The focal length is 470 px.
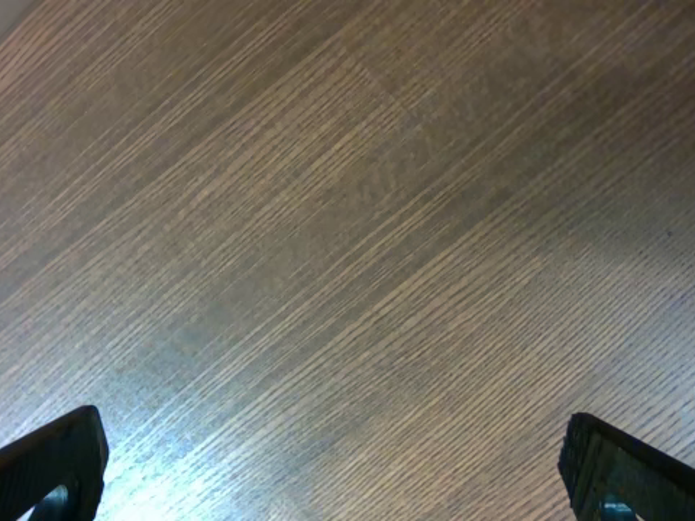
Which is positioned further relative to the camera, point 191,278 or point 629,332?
point 191,278

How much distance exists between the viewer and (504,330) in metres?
0.221

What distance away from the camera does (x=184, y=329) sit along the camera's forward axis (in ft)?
0.784

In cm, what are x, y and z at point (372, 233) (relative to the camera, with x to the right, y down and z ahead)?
(1.2, -1.3, 23.0)

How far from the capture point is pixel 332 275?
0.232m

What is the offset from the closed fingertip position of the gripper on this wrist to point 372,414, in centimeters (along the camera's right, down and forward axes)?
(1.4, 4.0, 13.1)

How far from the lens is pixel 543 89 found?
225mm

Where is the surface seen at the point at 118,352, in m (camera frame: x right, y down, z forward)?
(-0.120, 0.048, 0.243)

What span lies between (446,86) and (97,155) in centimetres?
18.6

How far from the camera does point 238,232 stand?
23.8cm

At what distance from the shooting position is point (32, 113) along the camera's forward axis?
256 millimetres

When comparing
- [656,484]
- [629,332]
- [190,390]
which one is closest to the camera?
[656,484]

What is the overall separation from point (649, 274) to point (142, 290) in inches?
9.69

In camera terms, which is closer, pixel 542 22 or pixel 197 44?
pixel 542 22

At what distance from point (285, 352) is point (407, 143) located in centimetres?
11.9

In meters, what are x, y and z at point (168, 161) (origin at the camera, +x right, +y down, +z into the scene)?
(-0.094, -0.052, 0.245)

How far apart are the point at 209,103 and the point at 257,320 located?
0.116 meters

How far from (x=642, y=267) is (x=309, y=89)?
18.0 centimetres

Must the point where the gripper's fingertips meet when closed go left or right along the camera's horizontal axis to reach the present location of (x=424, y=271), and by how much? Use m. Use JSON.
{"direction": "right", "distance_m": 0.039}

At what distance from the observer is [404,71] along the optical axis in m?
0.233

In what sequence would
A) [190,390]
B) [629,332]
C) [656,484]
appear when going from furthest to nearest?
[190,390] > [629,332] > [656,484]

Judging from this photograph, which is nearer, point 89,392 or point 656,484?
point 656,484

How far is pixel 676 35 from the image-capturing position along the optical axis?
0.219 meters

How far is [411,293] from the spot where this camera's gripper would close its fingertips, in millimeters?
137

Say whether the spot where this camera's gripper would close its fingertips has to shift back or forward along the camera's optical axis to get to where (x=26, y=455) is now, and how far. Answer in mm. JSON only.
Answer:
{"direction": "back", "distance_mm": 24}

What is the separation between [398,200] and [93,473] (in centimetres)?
17.4

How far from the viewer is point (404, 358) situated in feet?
0.740
